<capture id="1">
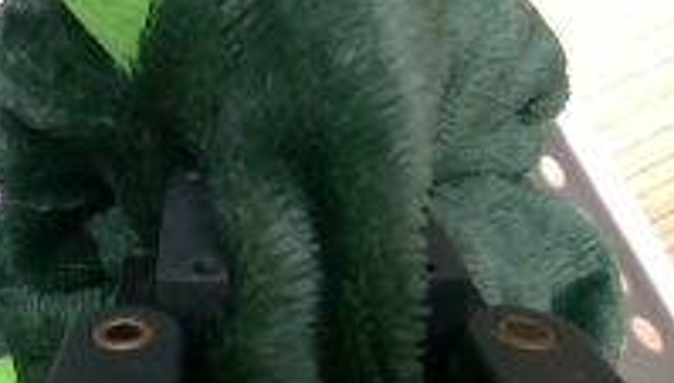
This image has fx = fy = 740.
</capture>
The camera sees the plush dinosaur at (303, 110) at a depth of 7.8 cm.
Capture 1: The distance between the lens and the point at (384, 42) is 7.6 cm.
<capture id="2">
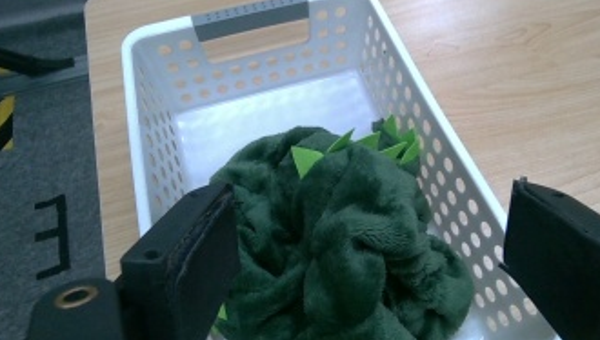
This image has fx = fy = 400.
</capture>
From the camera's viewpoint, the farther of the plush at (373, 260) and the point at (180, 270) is the plush at (373, 260).
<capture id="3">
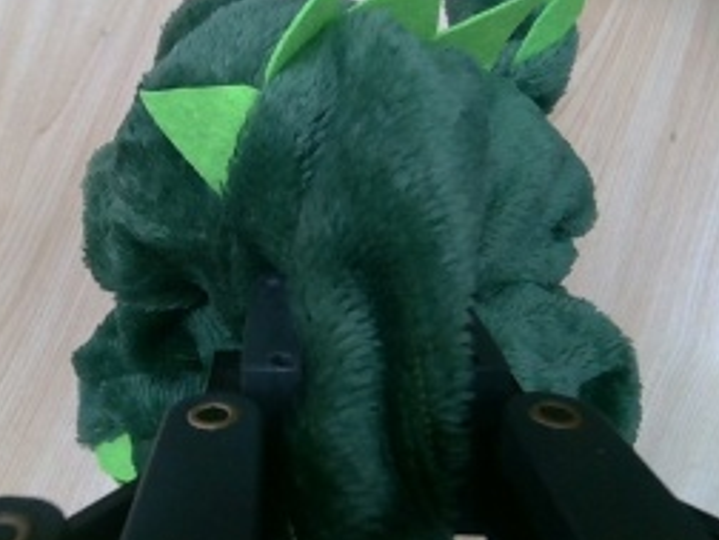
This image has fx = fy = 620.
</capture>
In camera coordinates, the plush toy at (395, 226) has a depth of 7.7 cm.
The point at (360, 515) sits 7.2 cm from the camera.
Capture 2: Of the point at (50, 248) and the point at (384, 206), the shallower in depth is the point at (384, 206).
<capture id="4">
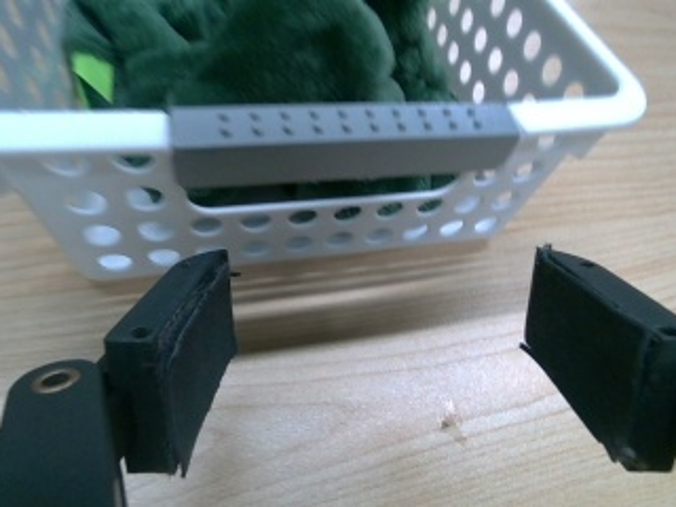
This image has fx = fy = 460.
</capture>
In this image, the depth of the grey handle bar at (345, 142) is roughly 9.9 cm.
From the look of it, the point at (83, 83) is 15.8 cm from the camera.
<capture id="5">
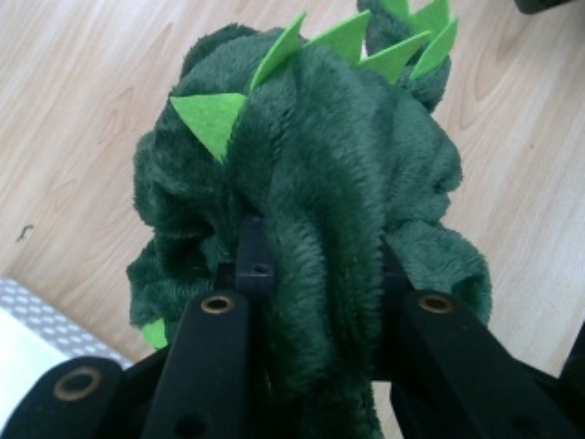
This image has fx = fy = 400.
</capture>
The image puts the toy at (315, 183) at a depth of 7.9 cm.
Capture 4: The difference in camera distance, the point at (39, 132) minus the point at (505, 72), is -8.8 cm.
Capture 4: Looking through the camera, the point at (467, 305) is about 16.9 cm away.
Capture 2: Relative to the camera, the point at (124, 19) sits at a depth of 39.0 cm.
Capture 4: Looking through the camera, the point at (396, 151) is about 10.5 cm away.
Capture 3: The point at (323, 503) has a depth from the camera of 7.2 cm.
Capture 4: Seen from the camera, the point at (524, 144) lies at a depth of 12.6 cm.
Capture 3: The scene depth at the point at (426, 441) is 7.6 cm.
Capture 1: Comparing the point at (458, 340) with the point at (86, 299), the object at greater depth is the point at (86, 299).
